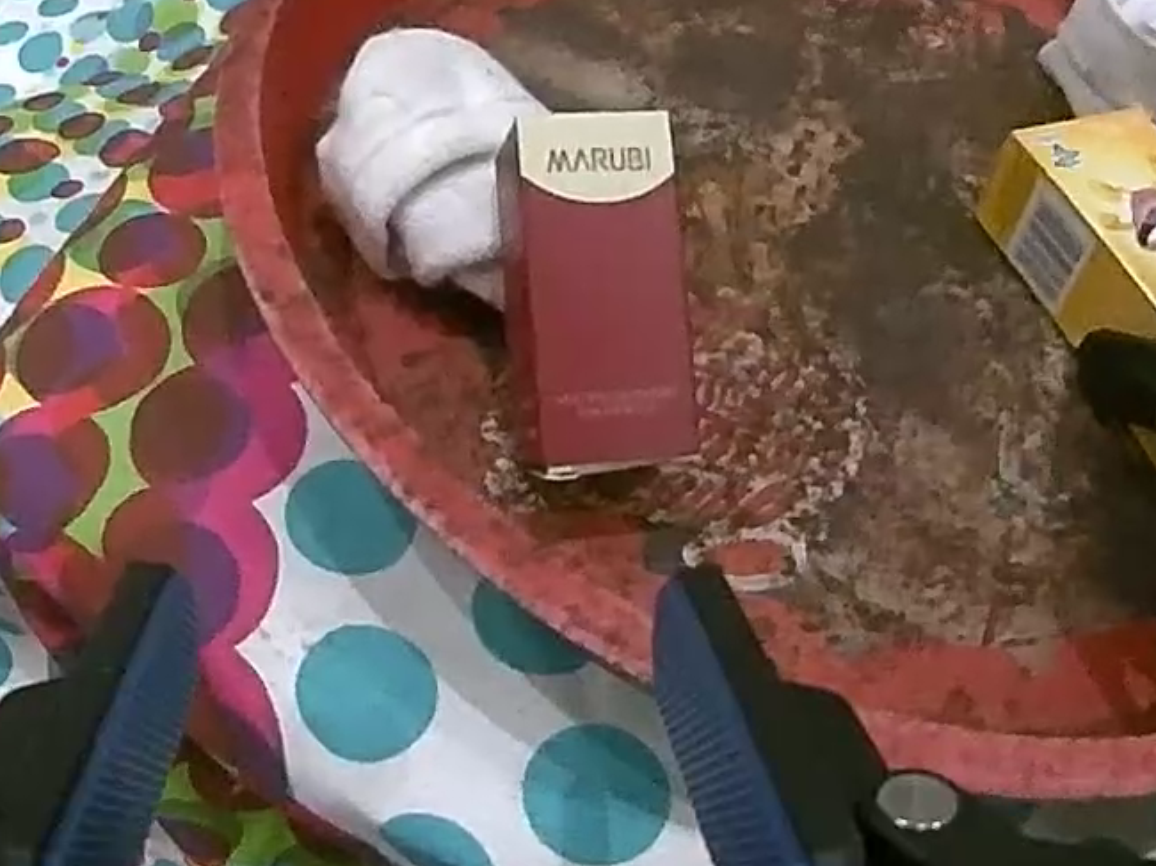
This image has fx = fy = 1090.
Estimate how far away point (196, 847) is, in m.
0.252
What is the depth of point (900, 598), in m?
0.184
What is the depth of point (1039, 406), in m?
0.213
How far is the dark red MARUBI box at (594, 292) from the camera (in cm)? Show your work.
Real size ≈ 6.1 cm
Edges: (580, 112), (609, 472)
Apparent size = √((609 - 580)² + (472 - 112)²) = 361 px
Distance = focal length · real size / apparent size = 1090 · 6.1 / 361 = 18.4 cm
